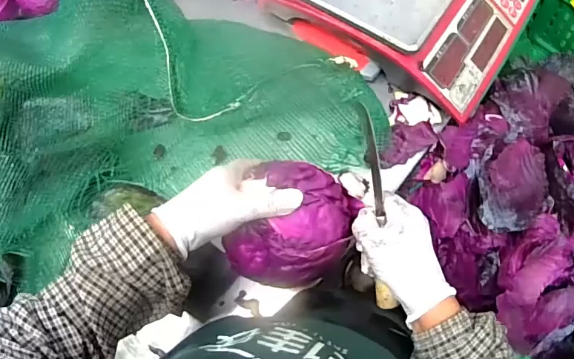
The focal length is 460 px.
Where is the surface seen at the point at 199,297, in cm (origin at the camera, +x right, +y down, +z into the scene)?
(-10.3, 14.5, 53.0)

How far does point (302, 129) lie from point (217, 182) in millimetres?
176

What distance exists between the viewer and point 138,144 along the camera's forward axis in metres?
0.58

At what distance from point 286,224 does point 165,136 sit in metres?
0.26

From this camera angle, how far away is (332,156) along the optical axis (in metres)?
0.54

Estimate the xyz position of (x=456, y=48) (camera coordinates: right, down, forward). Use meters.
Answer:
(0.208, -0.152, 0.507)

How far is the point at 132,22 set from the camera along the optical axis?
1.545ft

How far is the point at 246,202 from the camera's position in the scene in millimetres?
394

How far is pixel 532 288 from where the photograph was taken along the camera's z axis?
53.5 cm

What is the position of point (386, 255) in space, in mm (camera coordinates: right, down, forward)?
(88, 68, 395)

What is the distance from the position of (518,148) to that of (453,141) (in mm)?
92

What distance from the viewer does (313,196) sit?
16.17 inches

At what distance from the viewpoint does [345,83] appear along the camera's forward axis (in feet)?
1.61

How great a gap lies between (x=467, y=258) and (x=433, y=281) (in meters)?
0.23

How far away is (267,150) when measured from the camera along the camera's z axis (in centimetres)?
56.6

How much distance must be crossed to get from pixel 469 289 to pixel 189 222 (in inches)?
14.20

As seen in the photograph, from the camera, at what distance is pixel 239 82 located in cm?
53.6

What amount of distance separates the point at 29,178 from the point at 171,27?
9.59 inches
